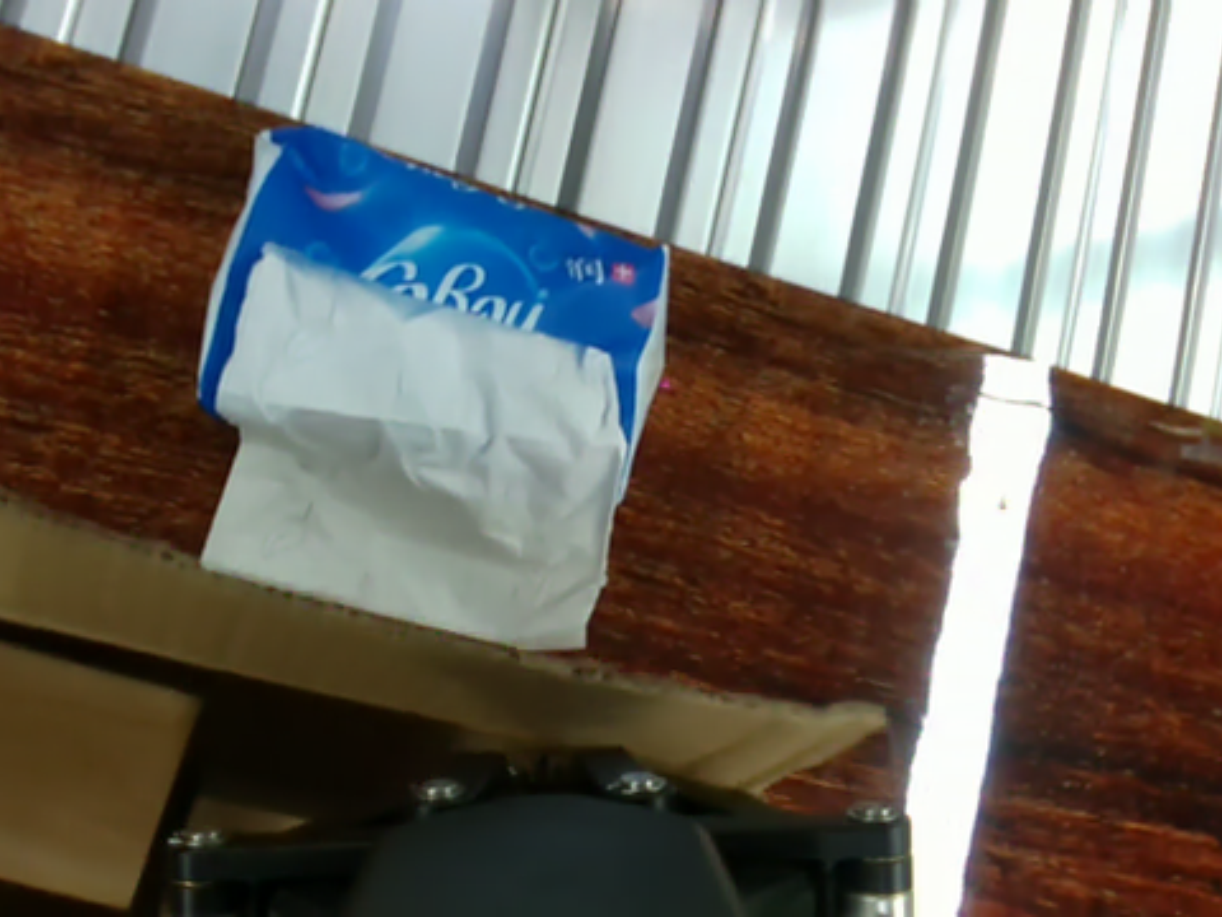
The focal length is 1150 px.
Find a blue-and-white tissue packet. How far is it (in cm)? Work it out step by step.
Position in the image: (439, 329)
Edges: (206, 333), (633, 449)
Apparent size = √((633 - 206)² + (449 - 333)²) = 442 px
Real size ≈ 14.0 cm
Depth = focal length × real size / apparent size = 1150 × 14.0 / 442 = 36.4 cm
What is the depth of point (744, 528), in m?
0.447
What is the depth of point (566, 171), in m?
0.438
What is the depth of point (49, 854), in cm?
31.4
